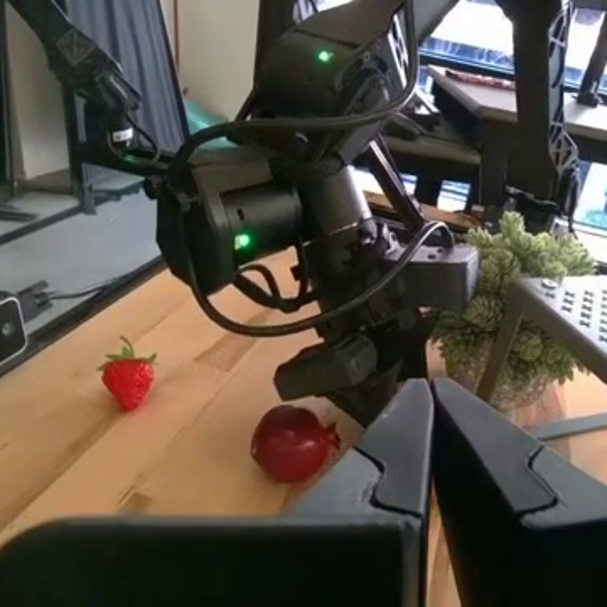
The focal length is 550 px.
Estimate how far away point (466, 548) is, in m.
0.078
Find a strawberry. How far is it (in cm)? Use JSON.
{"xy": [128, 370], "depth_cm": 36.3}
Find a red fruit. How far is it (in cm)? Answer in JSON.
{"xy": [294, 444], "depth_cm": 33.0}
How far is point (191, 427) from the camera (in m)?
0.363
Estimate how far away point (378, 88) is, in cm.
30.6
